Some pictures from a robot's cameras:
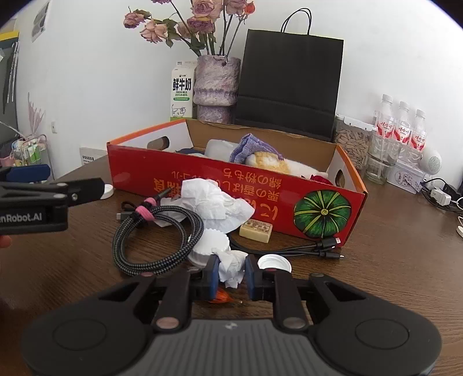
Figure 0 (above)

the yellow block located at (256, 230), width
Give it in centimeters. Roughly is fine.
About 2 centimetres.

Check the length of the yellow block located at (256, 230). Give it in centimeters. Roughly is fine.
About 3 centimetres.

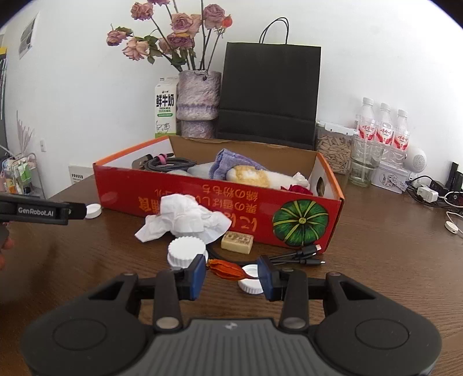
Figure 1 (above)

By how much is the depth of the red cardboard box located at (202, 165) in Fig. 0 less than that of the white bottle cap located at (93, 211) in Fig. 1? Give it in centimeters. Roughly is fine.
5 centimetres.

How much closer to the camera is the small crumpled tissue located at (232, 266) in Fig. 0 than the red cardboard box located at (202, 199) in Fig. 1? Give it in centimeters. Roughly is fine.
10 centimetres.

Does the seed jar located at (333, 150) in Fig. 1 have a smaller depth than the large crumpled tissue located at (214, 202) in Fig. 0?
No.

